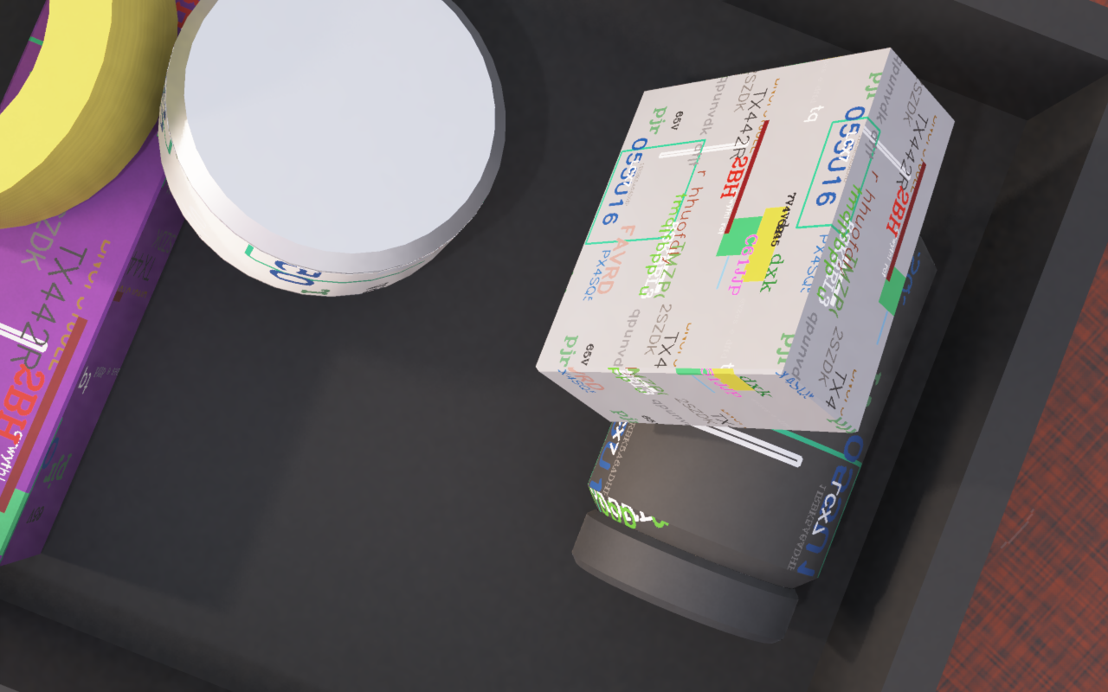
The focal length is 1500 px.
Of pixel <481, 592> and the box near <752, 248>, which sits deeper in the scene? Pixel <481, 592>
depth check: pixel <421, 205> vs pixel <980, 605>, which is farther Pixel <980, 605>
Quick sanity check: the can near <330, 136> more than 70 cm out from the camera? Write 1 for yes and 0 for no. 0
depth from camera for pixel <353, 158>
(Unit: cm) 36.8 cm
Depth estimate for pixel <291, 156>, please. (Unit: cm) 36.3 cm
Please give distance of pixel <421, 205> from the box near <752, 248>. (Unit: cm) 9.1 cm
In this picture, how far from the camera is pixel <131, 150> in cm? 38.9 cm
